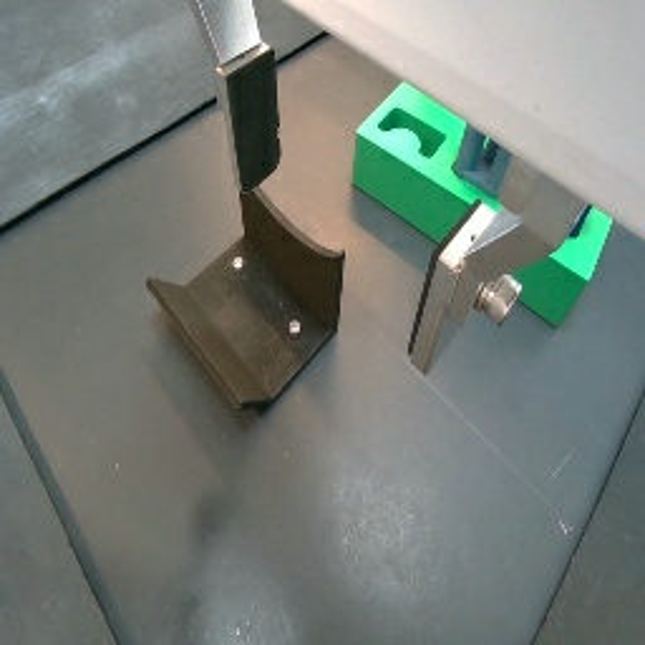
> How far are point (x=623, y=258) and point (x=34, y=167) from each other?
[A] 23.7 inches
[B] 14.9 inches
[A]
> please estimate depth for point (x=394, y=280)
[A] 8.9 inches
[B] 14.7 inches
[B]
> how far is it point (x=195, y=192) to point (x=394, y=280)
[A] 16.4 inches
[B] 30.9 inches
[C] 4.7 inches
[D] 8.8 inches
[D]
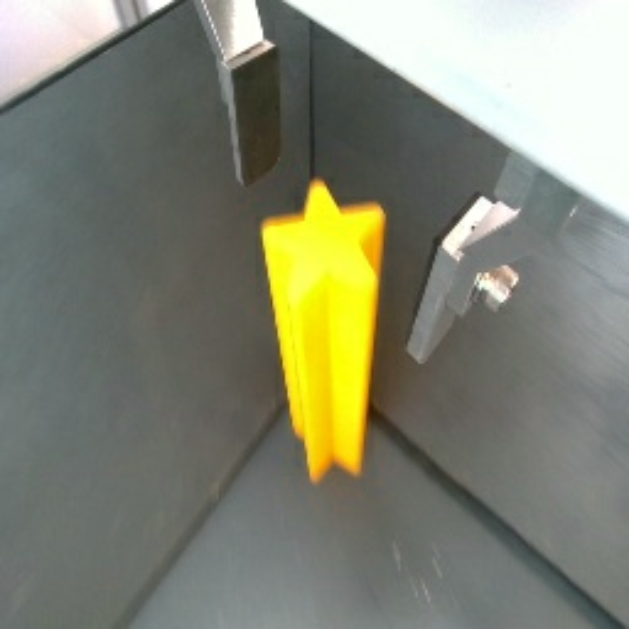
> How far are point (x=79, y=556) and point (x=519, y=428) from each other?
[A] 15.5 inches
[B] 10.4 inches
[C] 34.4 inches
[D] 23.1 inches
[B]
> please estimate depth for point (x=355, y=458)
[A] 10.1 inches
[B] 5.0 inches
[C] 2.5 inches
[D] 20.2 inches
[A]
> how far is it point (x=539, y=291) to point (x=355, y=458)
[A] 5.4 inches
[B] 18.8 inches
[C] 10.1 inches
[A]
